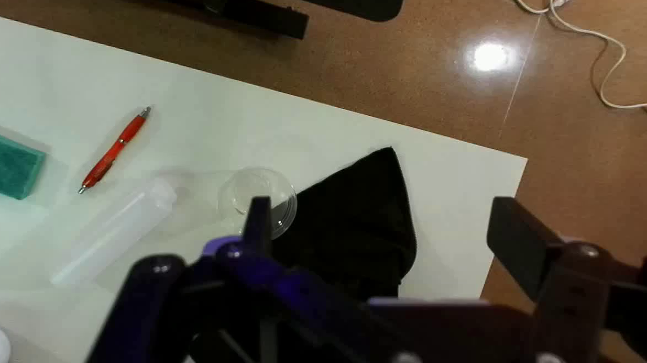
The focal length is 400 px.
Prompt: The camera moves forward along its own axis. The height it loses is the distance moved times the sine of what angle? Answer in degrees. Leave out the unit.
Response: 69

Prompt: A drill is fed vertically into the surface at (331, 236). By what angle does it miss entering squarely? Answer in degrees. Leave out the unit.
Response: 48

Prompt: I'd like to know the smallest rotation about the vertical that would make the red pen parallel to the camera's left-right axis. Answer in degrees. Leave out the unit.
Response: 49

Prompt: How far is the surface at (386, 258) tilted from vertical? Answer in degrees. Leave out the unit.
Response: 72

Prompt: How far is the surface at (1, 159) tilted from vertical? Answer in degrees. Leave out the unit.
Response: 88

